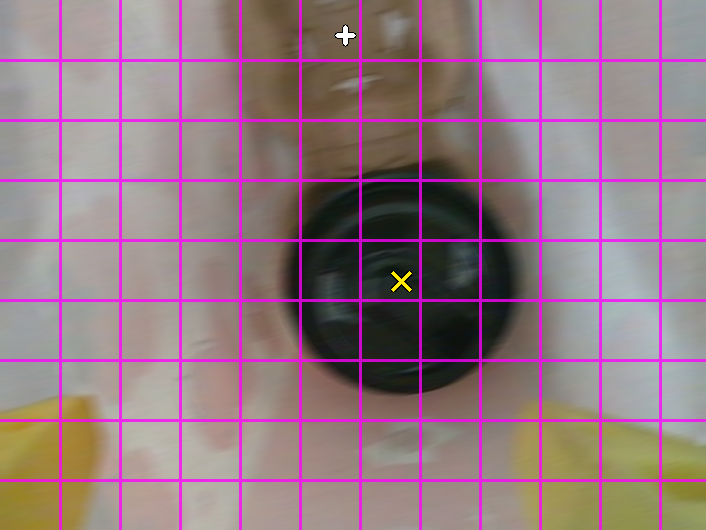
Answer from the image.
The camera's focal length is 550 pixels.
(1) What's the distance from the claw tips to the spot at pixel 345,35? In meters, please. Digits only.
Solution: 0.250
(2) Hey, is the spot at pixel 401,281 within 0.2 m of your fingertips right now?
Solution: Yep.
